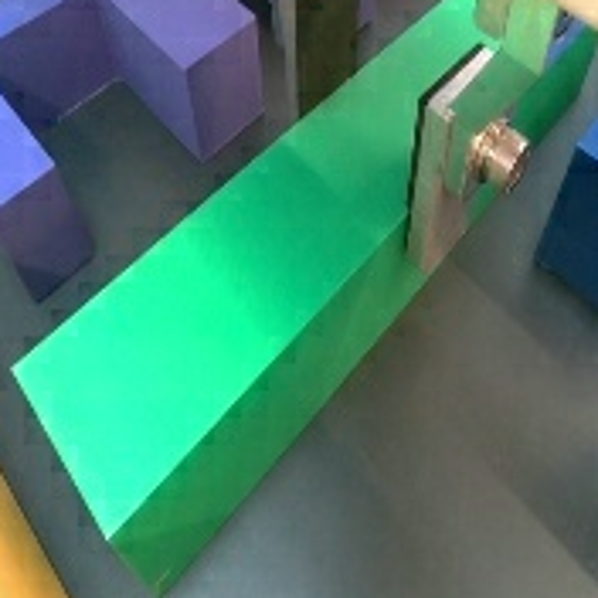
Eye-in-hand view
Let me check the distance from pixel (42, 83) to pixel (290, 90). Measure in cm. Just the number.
10.0
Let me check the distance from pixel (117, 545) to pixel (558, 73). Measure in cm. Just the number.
16.2
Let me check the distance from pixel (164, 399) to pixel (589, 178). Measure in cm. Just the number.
11.7
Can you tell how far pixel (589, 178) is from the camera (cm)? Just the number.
13.9
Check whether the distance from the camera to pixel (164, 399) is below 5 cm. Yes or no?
no
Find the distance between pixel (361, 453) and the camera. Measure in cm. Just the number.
14.2
